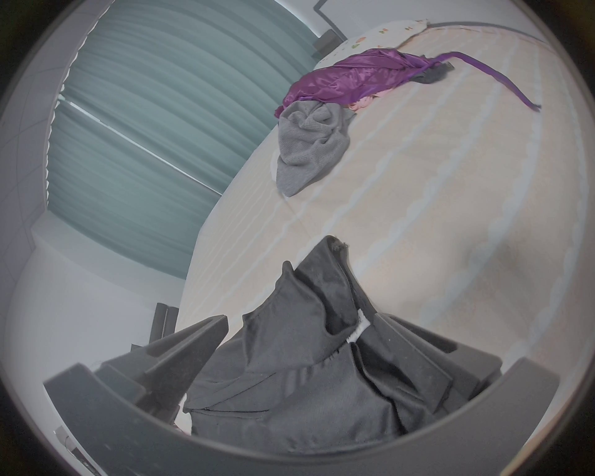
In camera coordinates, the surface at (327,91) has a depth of 27.1 centimetres.
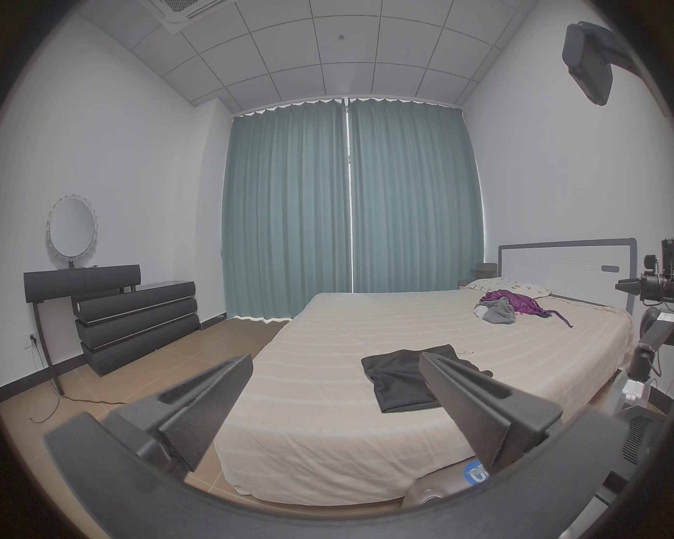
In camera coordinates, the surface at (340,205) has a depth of 198.9 centimetres.
